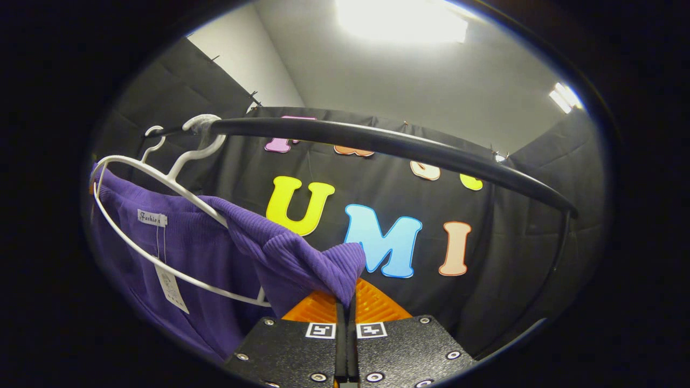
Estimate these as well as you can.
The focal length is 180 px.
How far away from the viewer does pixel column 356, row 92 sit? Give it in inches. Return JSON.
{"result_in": 80.8}
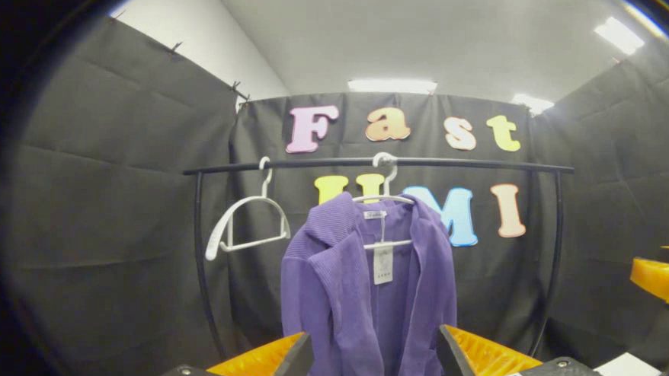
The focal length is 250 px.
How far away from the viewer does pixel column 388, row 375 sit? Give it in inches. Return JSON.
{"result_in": 18.2}
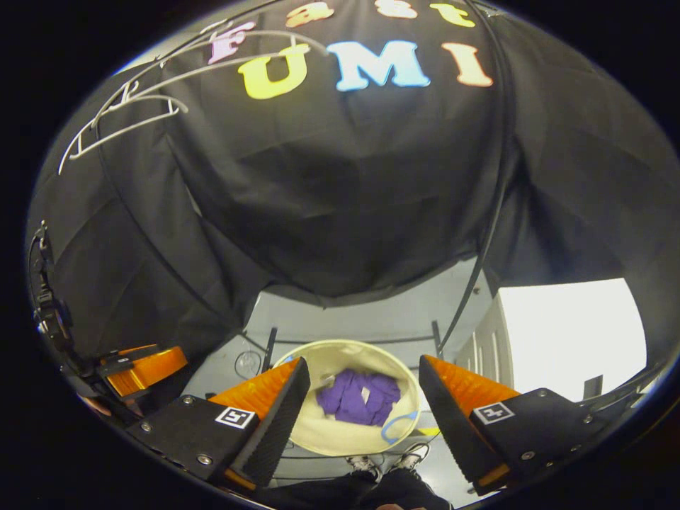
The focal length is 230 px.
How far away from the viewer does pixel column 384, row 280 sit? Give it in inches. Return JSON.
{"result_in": 41.4}
